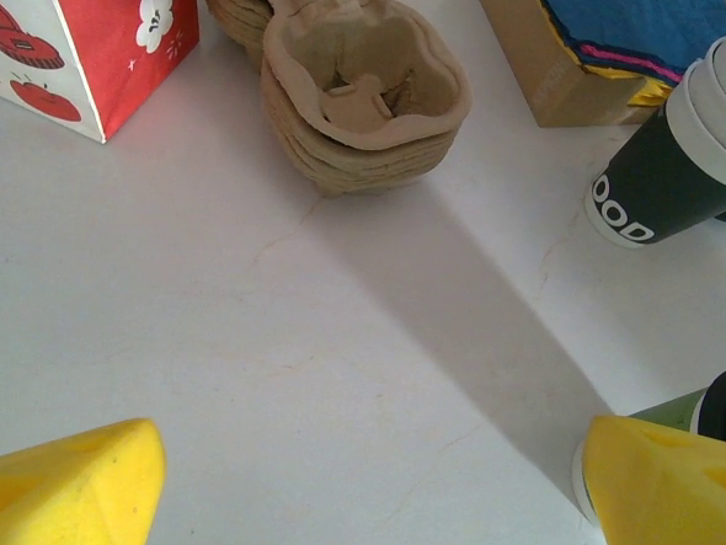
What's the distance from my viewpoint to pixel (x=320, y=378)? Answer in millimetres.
approx. 264 millimetres
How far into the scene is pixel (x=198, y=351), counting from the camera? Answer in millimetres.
approx. 255 millimetres
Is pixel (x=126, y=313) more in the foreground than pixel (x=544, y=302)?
yes
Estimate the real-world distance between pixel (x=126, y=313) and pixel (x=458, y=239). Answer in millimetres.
approx. 205 millimetres
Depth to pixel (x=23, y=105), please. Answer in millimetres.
approx. 286 millimetres
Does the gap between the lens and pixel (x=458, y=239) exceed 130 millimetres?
yes
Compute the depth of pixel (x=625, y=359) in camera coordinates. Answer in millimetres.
approx. 314 millimetres
